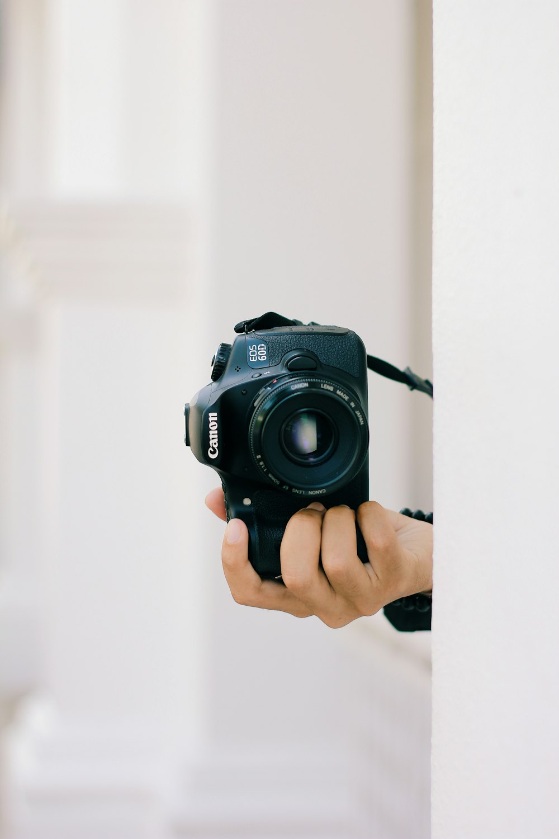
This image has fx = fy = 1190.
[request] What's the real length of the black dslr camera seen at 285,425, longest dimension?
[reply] I make the black dslr camera seen at 285,425 about 14.4 cm.
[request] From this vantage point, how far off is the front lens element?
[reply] Estimated at 65.0 cm.
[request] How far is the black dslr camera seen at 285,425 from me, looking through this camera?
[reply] 64.6 cm.
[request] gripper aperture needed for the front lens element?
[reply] Best guess: 2.9 cm.
